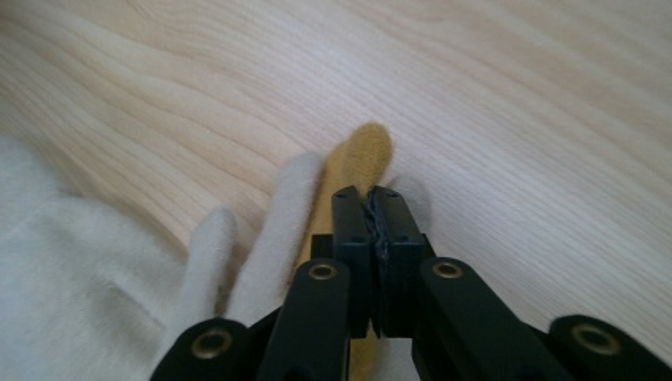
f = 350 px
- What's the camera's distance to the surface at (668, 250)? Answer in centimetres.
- 14.2 cm.
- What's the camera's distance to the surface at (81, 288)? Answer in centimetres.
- 13.0 cm.
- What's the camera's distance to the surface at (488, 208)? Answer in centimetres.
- 15.2 cm.
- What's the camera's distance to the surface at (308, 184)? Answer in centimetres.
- 15.3 cm.
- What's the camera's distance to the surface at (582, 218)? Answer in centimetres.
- 14.8 cm.
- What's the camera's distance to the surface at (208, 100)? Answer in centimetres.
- 17.7 cm.
